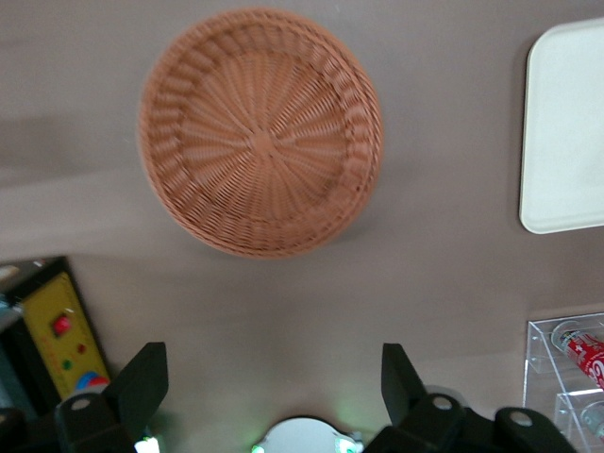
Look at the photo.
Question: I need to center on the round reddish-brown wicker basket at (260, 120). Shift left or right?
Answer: Going by the photo, left.

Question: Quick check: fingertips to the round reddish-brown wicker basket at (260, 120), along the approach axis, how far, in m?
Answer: Close to 0.340 metres.

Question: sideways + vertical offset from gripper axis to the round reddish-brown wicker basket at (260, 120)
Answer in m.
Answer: Shift 0.043 metres to the left and 0.142 metres up.

